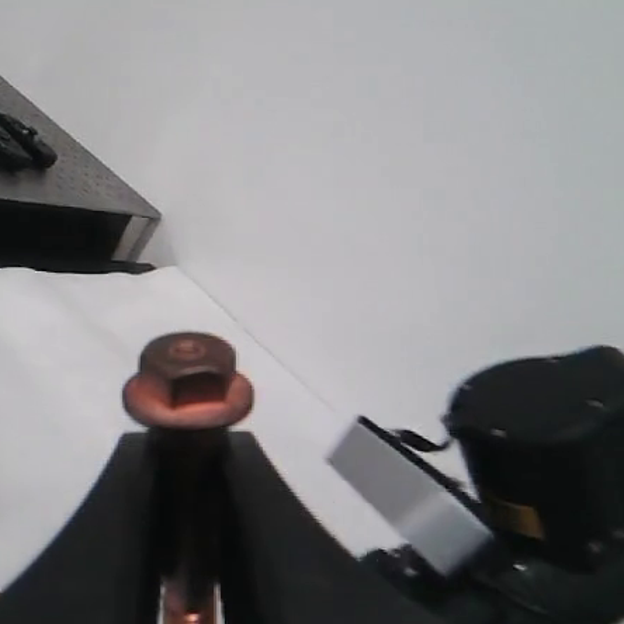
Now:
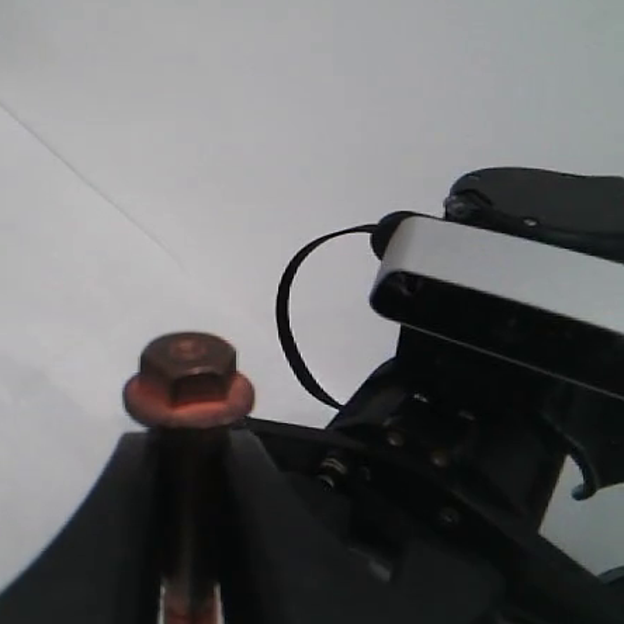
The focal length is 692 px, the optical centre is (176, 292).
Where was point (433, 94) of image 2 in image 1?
[577, 270]
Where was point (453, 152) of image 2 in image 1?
[603, 322]
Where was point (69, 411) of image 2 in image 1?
hidden
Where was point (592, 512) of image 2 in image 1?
out of view
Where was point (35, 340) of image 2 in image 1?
hidden
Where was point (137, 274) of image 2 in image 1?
[298, 424]
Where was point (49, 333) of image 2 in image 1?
hidden
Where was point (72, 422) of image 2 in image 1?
hidden
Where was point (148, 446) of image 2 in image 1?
on the gripper
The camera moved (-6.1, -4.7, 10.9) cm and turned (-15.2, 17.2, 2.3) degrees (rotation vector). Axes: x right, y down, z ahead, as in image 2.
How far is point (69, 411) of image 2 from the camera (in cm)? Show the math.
Match in image 1: hidden, so can't triangulate
Depth by eye ≈ 45.3 cm
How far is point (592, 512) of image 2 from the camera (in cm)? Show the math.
Match in image 1: out of view, so can't triangulate
Depth by eye ≈ 69.0 cm
